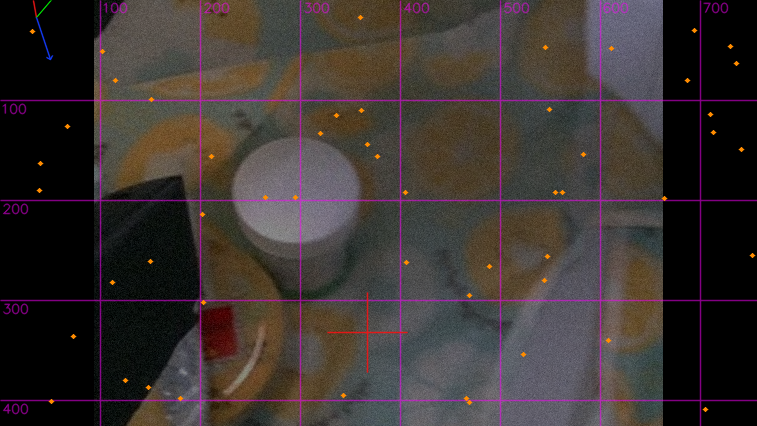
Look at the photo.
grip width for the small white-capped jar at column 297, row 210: 3.9 cm
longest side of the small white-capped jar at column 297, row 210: 6.0 cm
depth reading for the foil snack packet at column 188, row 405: 15.0 cm
